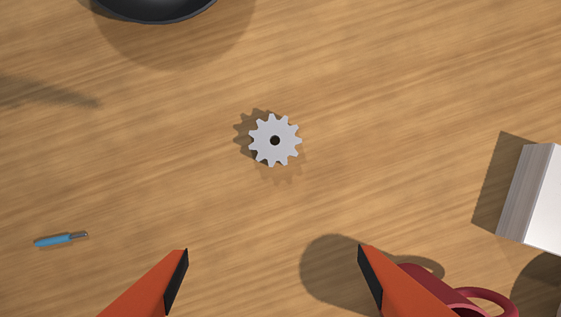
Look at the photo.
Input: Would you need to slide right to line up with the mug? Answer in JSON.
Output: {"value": true}
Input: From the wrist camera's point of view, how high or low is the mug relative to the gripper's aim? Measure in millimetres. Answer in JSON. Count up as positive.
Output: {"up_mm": -109}
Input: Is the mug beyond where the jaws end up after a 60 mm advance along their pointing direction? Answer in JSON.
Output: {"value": true}
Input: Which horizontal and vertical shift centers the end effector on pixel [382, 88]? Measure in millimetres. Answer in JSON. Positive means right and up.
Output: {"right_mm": 120, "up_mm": 47}
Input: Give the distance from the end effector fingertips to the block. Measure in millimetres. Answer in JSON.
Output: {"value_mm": 312}
